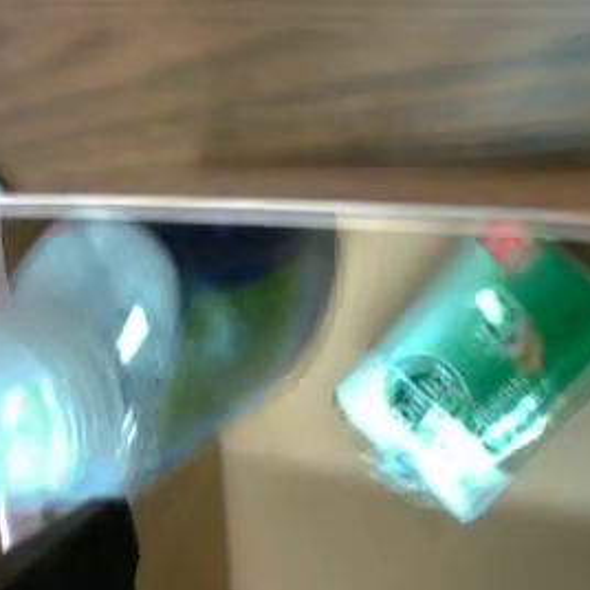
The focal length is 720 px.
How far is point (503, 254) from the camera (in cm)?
21.0
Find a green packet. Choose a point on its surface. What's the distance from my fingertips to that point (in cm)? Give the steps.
Where the fingertips would meet: pixel (397, 541), depth ≈ 9.5 cm
Green packet: pixel (520, 333), depth ≈ 21.2 cm
Ahead = object depth − fingertip depth = 21.2 − 9.5 = 11.7 cm
Right of the fingertips ≈ 3.6 cm
Down from the fingertips ≈ -1.9 cm
Distance = √(ahead² + right² + down²) = √(11.7² + 3.6² + (-1.9)²) = 12.4 cm
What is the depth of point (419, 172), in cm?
24.1
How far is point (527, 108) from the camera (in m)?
0.226
